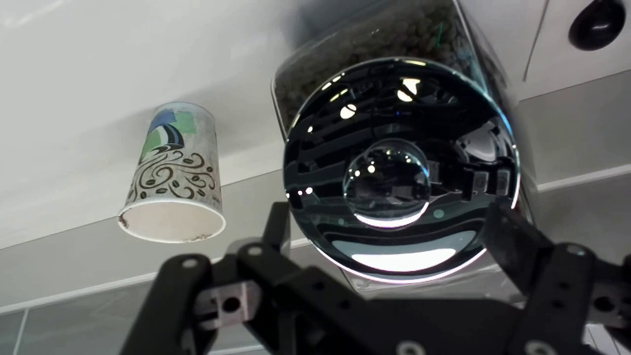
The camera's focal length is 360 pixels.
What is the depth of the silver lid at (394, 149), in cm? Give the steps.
Physical size: about 11.9 cm
Edge pixels: (367, 61), (434, 274)
Size in the image = sqrt((434 - 367)^2 + (274 - 61)^2) = 223 px
Depth = focal length * physical size / size in the image = 360 * 11.9 / 223 = 19.2 cm
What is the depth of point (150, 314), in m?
0.087
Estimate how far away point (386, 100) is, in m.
0.188
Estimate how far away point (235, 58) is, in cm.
30.7
